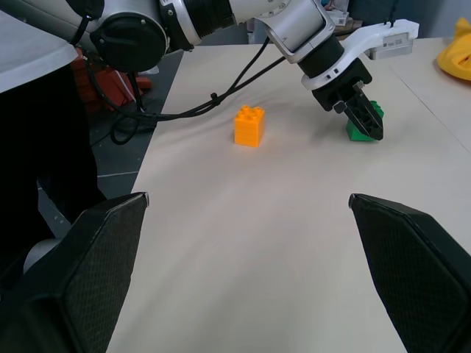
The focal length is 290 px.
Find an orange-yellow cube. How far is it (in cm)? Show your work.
Pixel: (250, 126)
Edge pixels: (247, 145), (250, 106)
Size in pixels = sqrt((250 - 247)^2 + (145 - 106)^2) = 39 px
Real size: about 4.6 cm
Depth = focal length * real size / size in pixels = 290 * 4.6 / 39 = 34.2 cm
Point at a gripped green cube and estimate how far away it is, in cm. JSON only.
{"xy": [356, 135], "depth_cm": 34.6}
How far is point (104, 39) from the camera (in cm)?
25.9
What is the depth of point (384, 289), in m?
0.081
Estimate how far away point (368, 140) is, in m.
0.354
